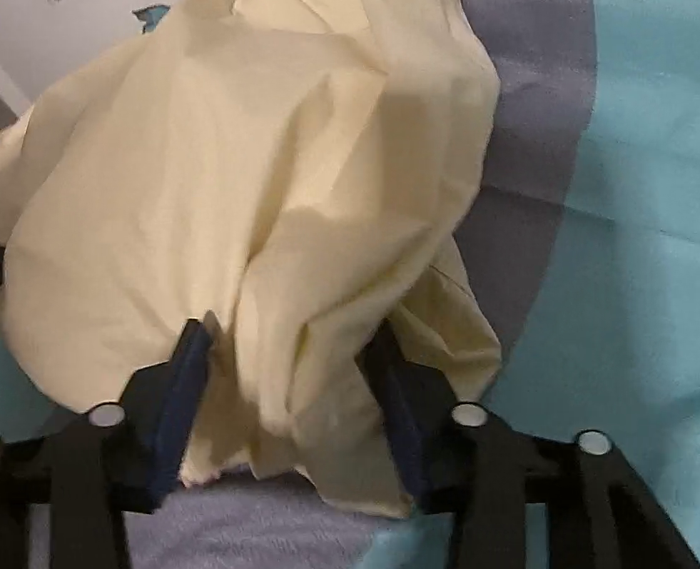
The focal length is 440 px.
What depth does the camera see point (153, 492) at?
65 mm
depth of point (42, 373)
128 mm
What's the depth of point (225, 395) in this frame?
104 mm
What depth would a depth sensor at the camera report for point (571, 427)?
112 mm
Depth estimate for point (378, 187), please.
102 mm
